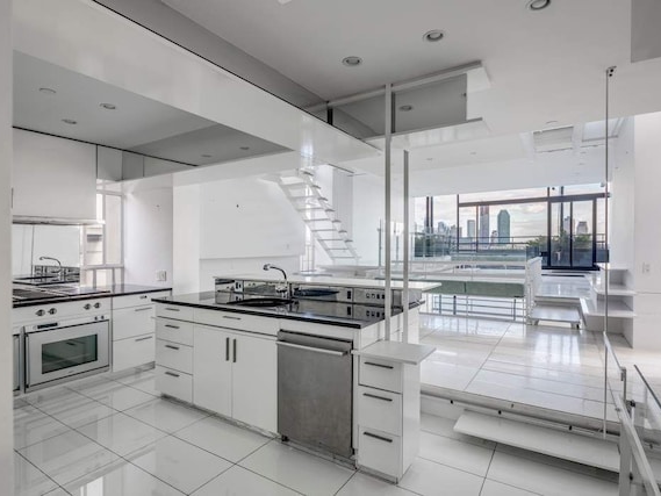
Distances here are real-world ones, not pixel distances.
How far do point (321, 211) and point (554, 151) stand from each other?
4.40 m

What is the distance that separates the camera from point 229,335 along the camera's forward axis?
2.89m

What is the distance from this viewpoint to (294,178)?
22.5 feet

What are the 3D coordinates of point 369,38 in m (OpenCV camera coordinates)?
(0.21, -1.13, 1.99)

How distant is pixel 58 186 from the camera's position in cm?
388

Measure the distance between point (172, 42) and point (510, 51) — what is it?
5.95 feet

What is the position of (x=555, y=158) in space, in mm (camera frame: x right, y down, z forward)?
(3687, -1463, 5956)

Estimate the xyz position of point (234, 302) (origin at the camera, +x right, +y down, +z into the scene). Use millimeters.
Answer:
(-843, 478, 3245)

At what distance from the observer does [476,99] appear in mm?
2868

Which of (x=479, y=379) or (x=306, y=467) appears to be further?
(x=479, y=379)

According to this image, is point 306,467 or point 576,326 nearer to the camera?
point 306,467

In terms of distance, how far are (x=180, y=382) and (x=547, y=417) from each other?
9.51 feet

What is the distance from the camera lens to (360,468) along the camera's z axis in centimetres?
233

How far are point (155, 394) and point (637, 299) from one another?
498cm

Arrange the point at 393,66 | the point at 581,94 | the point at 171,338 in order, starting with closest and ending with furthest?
the point at 393,66, the point at 581,94, the point at 171,338

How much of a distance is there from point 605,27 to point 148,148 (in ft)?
13.9

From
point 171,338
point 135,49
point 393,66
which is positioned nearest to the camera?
point 135,49

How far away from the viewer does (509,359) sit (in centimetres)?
380

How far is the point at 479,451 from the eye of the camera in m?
2.52

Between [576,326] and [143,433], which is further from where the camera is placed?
[576,326]

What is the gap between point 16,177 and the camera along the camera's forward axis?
3574 millimetres

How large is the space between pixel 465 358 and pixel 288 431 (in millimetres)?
2134

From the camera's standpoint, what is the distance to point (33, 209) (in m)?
3.71
